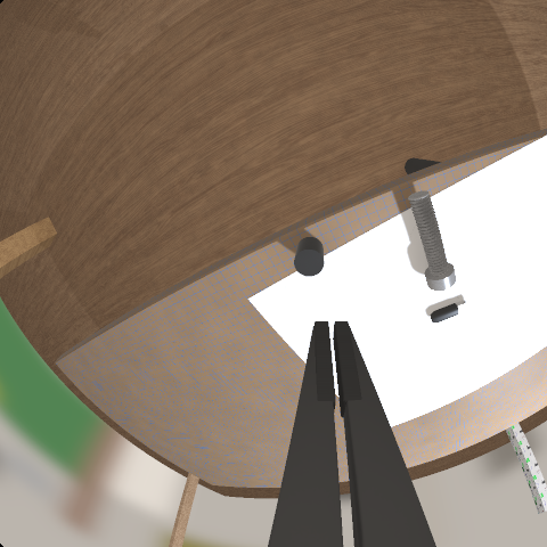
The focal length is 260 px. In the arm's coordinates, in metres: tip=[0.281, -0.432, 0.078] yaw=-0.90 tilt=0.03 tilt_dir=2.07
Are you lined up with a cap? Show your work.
Cap: pixel (309, 256)
Where the gripper would land: (324, 231)
Offset right in the picture ~ -0.012 m
Offset up in the picture ~ -0.012 m
Picture right, in the arm's axes = (cos(yaw), sin(yaw)) = (cos(-0.90), sin(-0.90)) = (0.622, -0.783)
Picture up, in the arm's axes = (-sin(yaw), cos(yaw)) = (0.783, 0.622)
Move = offset right * picture right + offset up * picture up = -0.012 * (0.622, -0.783) + (-0.012) * (0.783, 0.622) = (-0.017, 0.002) m
New position = tip + move = (0.281, -0.432) + (-0.017, 0.002) = (0.264, -0.430) m
Length of the move = sqrt((-0.017)**2 + 0.002**2) = 0.017 m
Lined up (within 0.02 m)? 0.017 < 0.02, so yes
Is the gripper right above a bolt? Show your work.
Bolt: pixel (432, 243)
Where the gripper would land: (324, 231)
Offset right in the picture ~ 0.097 m
Offset up in the picture ~ 0.002 m
Picture right, in the arm's axes = (cos(yaw), sin(yaw)) = (cos(-0.90), sin(-0.90)) = (0.622, -0.783)
Picture up, in the arm's axes = (-sin(yaw), cos(yaw)) = (0.783, 0.622)
Move = offset right * picture right + offset up * picture up = 0.097 * (0.622, -0.783) + 0.002 * (0.783, 0.622) = (0.062, -0.075) m
New position = tip + move = (0.281, -0.432) + (0.062, -0.075) = (0.343, -0.507) m
Length of the move = sqrt(0.062**2 + (-0.075)**2) = 0.097 m
Lined up (within 0.02 m)? 0.097 >= 0.02, so no
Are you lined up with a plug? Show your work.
Plug: pixel (449, 311)
Where the gripper would land: (324, 231)
Offset right in the picture ~ 0.146 m
Offset up in the picture ~ -0.081 m
Picture right, in the arm's axes = (cos(yaw), sin(yaw)) = (cos(-0.90), sin(-0.90)) = (0.622, -0.783)
Picture up, in the arm's axes = (-sin(yaw), cos(yaw)) = (0.783, 0.622)
Move = offset right * picture right + offset up * picture up = 0.146 * (0.622, -0.783) + (-0.081) * (0.783, 0.622) = (0.027, -0.165) m
New position = tip + move = (0.281, -0.432) + (0.027, -0.165) = (0.308, -0.597) m
Length of the move = sqrt(0.027**2 + (-0.165)**2) = 0.167 m
Lined up (within 0.02 m)? 0.167 >= 0.02, so no
